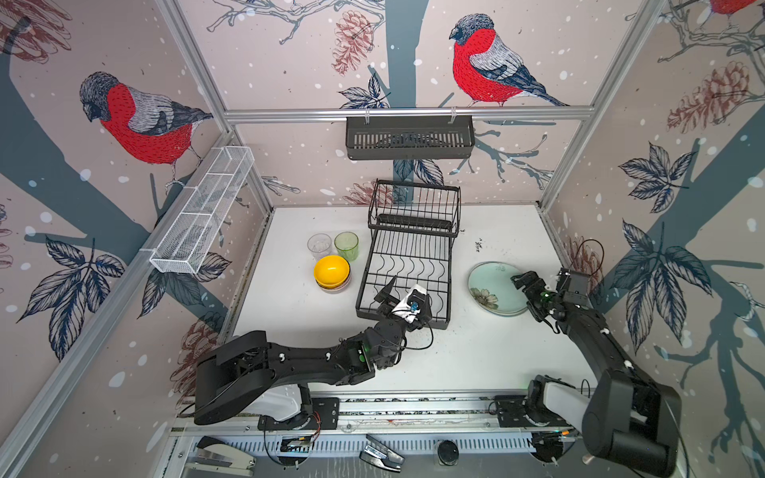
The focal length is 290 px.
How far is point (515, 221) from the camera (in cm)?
119.9
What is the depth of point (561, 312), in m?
0.633
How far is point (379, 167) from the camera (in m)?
1.144
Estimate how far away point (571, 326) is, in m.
0.600
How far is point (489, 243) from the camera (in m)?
1.108
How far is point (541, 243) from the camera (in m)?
1.114
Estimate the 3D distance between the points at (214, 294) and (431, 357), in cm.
70.4
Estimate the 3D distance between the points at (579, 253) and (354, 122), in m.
0.912
